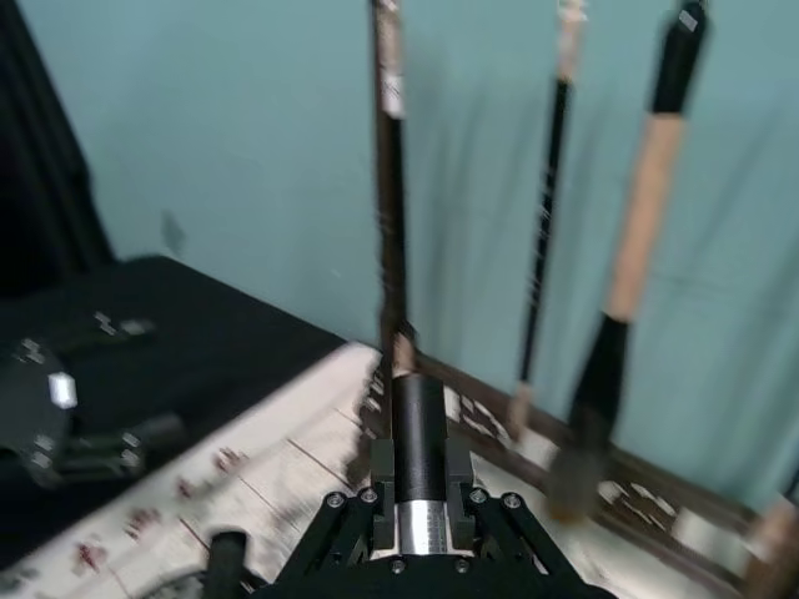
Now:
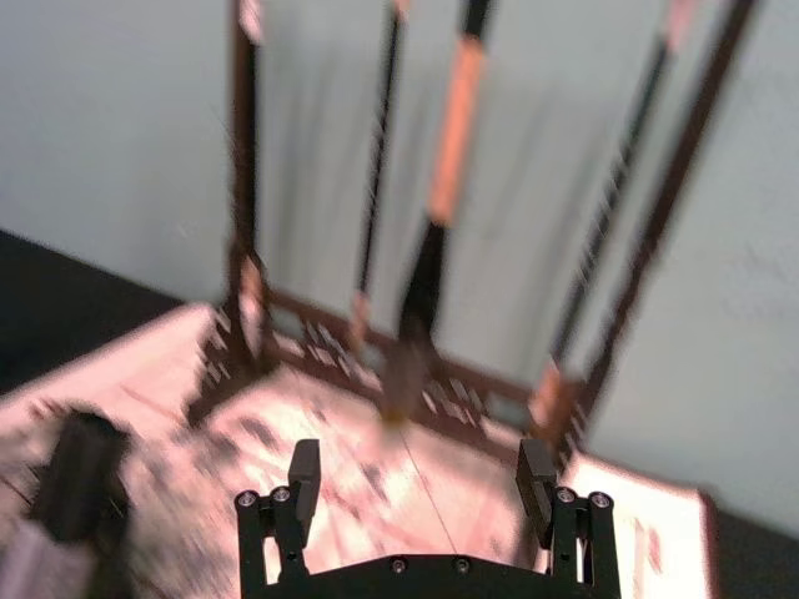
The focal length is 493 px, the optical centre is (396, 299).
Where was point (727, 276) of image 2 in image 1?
out of view
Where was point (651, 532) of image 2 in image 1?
out of view
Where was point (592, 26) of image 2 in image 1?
out of view
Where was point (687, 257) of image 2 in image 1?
out of view
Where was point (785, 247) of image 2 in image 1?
out of view
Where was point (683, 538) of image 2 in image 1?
out of view
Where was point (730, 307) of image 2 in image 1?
out of view
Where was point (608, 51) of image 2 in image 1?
out of view
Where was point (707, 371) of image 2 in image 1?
out of view
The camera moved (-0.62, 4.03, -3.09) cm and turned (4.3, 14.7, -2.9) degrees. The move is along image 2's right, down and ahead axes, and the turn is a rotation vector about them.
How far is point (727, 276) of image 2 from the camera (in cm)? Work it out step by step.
In image 1: out of view, so can't triangulate
Depth by eye ≈ 38.8 cm
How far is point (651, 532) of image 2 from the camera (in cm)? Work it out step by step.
In image 1: out of view, so can't triangulate
Depth by eye ≈ 39.1 cm
